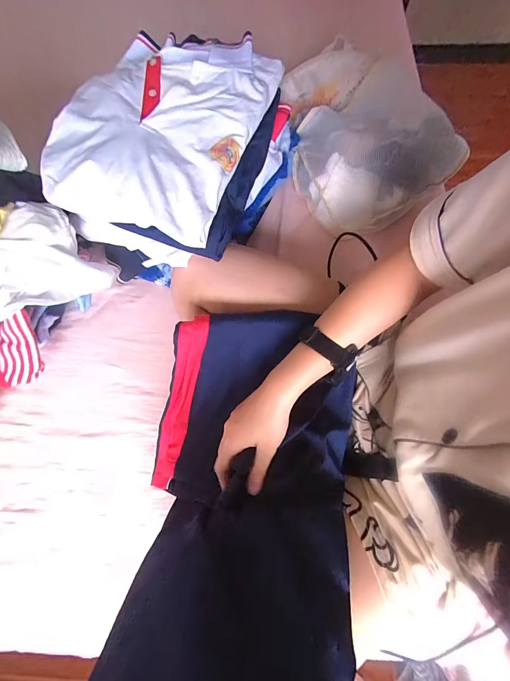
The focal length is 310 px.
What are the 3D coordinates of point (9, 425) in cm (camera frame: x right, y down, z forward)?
(-41.5, 14.3, 52.7)

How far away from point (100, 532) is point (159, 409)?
196 millimetres

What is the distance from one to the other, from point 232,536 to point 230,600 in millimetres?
56

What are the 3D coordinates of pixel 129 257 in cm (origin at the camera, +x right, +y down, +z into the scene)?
(-21.8, -14.4, 54.0)

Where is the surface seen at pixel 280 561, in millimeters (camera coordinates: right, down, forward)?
(29, 246, 350)

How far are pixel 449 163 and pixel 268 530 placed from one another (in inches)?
26.03

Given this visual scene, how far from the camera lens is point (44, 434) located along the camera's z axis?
1.724 ft

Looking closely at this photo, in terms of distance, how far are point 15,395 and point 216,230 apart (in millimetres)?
453

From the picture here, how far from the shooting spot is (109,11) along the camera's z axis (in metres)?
0.999

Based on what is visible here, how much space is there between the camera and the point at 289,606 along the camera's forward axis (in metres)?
0.324

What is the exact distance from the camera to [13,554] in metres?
0.464

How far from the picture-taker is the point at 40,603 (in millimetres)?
440

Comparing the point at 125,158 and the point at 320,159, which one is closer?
the point at 125,158

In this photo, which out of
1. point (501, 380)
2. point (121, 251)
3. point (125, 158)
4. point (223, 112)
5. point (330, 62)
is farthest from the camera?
point (330, 62)

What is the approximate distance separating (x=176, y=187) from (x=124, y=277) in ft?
0.707

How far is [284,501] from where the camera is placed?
37.9cm

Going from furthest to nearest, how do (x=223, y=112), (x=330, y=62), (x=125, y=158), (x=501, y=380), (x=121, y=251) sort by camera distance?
(x=330, y=62), (x=121, y=251), (x=223, y=112), (x=125, y=158), (x=501, y=380)

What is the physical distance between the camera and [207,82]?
1.511 ft

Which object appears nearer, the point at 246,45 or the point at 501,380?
the point at 501,380

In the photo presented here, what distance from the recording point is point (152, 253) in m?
0.486

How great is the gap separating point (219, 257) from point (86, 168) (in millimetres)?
201

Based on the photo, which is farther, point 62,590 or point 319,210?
point 319,210

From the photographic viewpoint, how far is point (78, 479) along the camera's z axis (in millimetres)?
504
